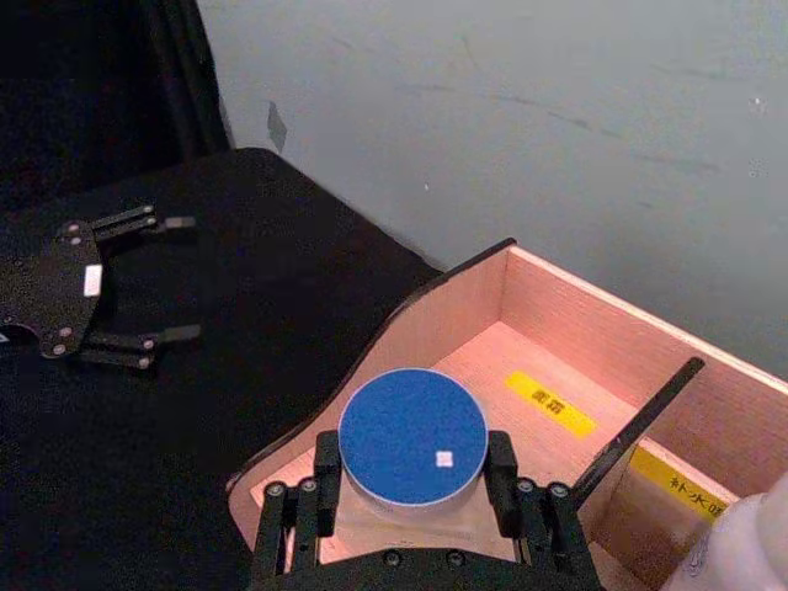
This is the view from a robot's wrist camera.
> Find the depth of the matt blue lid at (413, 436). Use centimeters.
Roughly 14.8 centimeters
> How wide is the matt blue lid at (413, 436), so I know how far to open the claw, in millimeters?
Roughly 45 millimeters
